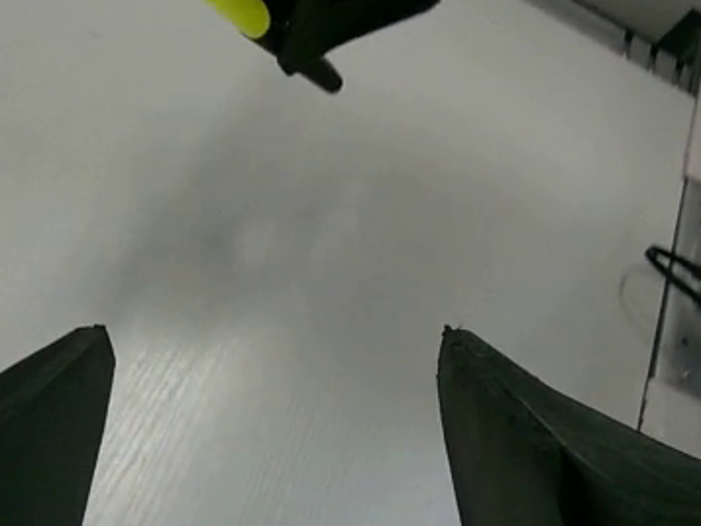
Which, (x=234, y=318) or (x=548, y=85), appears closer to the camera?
(x=234, y=318)

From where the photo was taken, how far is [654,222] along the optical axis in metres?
0.657

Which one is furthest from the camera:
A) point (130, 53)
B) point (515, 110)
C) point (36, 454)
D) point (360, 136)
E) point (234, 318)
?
point (515, 110)

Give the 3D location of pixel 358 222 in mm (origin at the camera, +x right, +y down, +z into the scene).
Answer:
(5, -29, 557)

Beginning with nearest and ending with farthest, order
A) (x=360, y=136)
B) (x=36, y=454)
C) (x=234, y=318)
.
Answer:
1. (x=36, y=454)
2. (x=234, y=318)
3. (x=360, y=136)

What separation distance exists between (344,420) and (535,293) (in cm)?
18.6

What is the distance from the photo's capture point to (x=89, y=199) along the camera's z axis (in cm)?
49.5

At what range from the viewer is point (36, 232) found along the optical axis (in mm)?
473

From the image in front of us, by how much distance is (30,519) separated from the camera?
0.106 metres

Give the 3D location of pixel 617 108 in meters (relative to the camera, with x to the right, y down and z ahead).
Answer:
(0.238, -0.138, 0.700)

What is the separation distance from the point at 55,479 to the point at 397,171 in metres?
0.489

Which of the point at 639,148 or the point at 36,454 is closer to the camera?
the point at 36,454

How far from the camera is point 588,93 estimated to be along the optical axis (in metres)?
0.696

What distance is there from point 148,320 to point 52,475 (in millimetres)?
369

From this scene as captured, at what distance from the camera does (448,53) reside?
0.659 metres

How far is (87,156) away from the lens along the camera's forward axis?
50.7cm

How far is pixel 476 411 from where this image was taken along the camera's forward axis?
0.392 ft

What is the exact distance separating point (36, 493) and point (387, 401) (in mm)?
410

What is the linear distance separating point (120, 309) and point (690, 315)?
1.430 ft

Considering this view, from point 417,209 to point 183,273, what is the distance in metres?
0.185

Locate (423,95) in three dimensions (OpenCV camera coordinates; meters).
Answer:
(0.058, -0.137, 0.629)

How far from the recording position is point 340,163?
0.573 m
